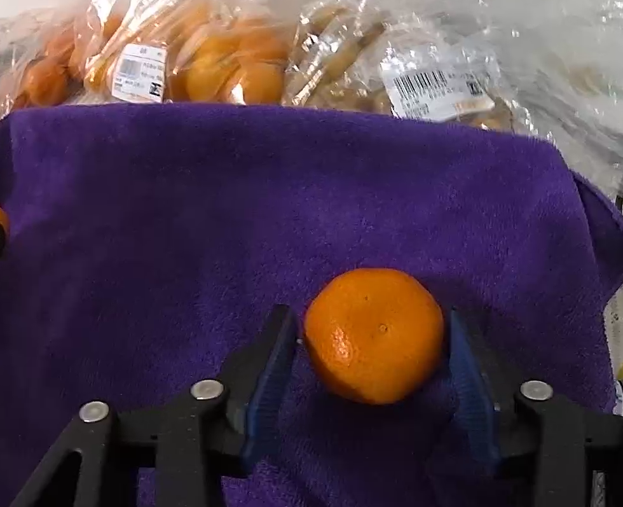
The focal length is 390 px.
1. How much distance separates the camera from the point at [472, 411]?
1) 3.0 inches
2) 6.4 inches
1) 3.0 inches
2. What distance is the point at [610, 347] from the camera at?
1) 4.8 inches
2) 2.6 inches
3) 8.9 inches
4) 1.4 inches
1) 4.8 inches
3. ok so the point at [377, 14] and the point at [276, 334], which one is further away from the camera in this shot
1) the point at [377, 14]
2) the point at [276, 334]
1) the point at [377, 14]
